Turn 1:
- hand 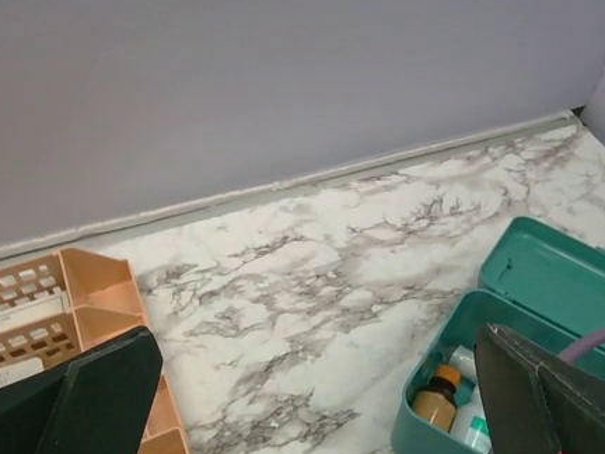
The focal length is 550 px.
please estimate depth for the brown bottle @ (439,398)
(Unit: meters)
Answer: 0.536 m
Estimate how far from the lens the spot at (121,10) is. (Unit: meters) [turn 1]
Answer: 0.564 m
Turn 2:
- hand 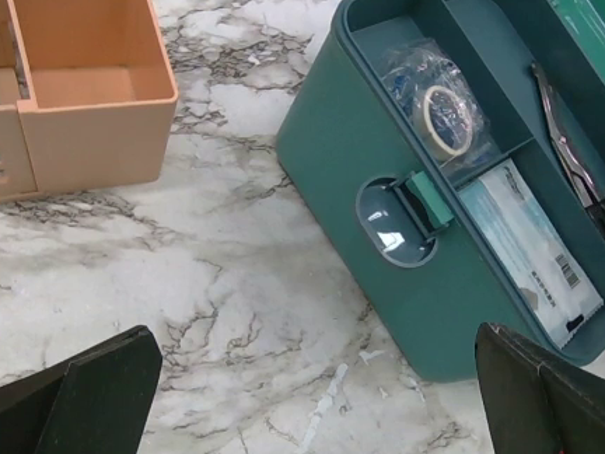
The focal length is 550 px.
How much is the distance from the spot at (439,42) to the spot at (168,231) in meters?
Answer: 0.193 m
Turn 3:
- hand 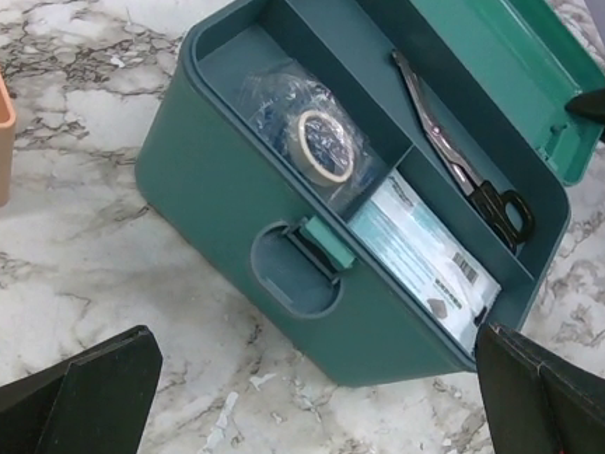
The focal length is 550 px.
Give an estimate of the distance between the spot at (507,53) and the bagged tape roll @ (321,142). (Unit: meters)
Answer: 0.257 m
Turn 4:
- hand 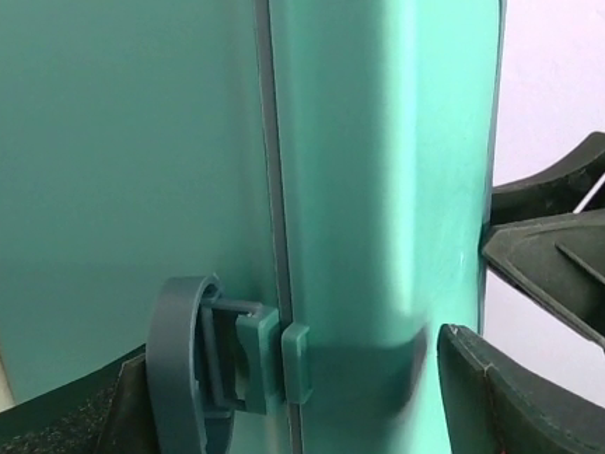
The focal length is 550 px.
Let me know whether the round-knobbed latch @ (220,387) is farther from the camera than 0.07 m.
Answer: Yes
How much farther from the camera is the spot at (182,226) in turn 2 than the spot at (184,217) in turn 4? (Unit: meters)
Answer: 0.205 m
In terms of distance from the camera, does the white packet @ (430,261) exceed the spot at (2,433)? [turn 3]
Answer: Yes
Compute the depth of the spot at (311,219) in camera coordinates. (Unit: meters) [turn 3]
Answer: 0.241 m
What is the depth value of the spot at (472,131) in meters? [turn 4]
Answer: 0.176 m
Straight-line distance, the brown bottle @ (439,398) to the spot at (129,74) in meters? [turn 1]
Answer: 0.472 m
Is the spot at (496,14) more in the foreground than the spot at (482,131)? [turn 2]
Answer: No
